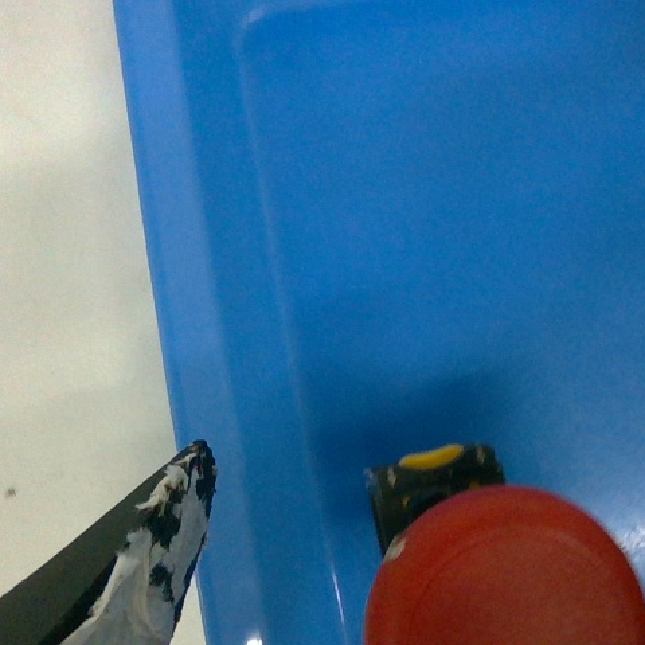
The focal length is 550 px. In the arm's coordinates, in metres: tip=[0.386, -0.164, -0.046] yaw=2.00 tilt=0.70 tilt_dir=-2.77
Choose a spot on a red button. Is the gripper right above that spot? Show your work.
Red button: pixel (505, 565)
Where the gripper would land: (443, 462)
Offset right in the picture ≈ 0.003 m
Offset up in the picture ≈ -0.010 m
Picture right, in the arm's axes = (cos(yaw), sin(yaw)) = (cos(2.00), sin(2.00)) = (-0.416, 0.909)
Picture up, in the arm's axes = (-sin(yaw), cos(yaw)) = (-0.909, -0.416)
Move = offset right × picture right + offset up × picture up = 0.003 × (-0.416, 0.909) + (-0.010) × (-0.909, -0.416) = (0.008, 0.007) m
Goal = tip + move = (0.386, -0.164) + (0.008, 0.007) = (0.394, -0.157) m
Length of the move = √(0.008² + 0.007²) = 0.011 m
Lined up (within 0.02 m)? 0.011 < 0.02, so yes
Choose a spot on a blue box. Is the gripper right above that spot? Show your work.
Blue box: pixel (493, 222)
Where the gripper would land: (443, 462)
Offset right in the picture ≈ 0.021 m
Offset up in the picture ≈ 0.063 m
Picture right, in the arm's axes = (cos(yaw), sin(yaw)) = (cos(2.00), sin(2.00)) = (-0.416, 0.909)
Picture up, in the arm's axes = (-sin(yaw), cos(yaw)) = (-0.909, -0.416)
Move = offset right × picture right + offset up × picture up = 0.021 × (-0.416, 0.909) + 0.063 × (-0.909, -0.416) = (-0.066, -0.007) m
Goal = tip + move = (0.386, -0.164) + (-0.066, -0.007) = (0.320, -0.171) m
Length of the move = √((-0.066)² + (-0.007)²) = 0.066 m
Lined up (within 0.02 m)? 0.066 ≥ 0.02, so no
